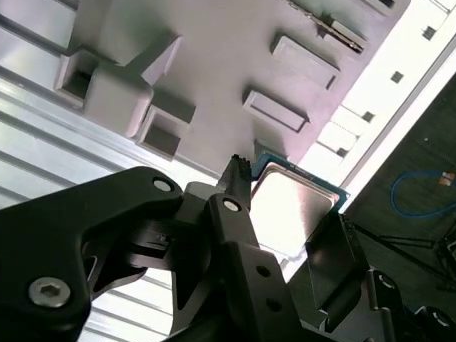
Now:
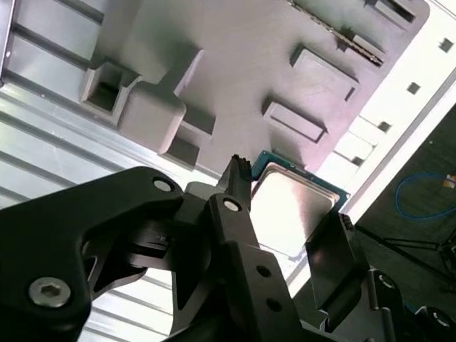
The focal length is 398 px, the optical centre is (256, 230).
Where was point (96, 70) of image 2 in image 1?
[70, 57]
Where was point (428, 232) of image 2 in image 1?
[424, 230]
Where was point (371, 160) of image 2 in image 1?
[355, 151]
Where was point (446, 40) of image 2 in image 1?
[429, 28]
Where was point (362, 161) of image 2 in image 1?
[346, 152]
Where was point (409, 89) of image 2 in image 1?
[393, 78]
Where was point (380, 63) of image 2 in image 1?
[360, 50]
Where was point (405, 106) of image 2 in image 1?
[389, 95]
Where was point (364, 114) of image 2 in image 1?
[346, 104]
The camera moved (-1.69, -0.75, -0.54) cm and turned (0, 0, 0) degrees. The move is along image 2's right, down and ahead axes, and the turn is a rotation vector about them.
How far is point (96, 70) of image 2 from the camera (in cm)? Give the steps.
Match in image 1: (70, 57)
Lens distortion: small
Without the rotation = (70, 57) rotated by (0, 0, 0) degrees = (70, 57)
Parallax in x = 70 - 96 = -26 px
Pixels from centre = 70 - 256 = -186 px
Depth = (focal length × move right - pixels from centre × move ahead) / parallax = (398 × (-1.69) - (-186) × (-0.54)) / (-26) = (-672.62 - 100.44) / (-26) = -773.06 / (-26) = 29.7 cm
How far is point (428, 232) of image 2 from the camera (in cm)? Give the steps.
Match in image 1: (424, 230)
Lens distortion: small
Without the rotation = (424, 230) rotated by (0, 0, 0) degrees = (424, 230)
Parallax in x = 424 - 428 = -4 px, too small to triangulate
Depth ≈ 149.1 cm
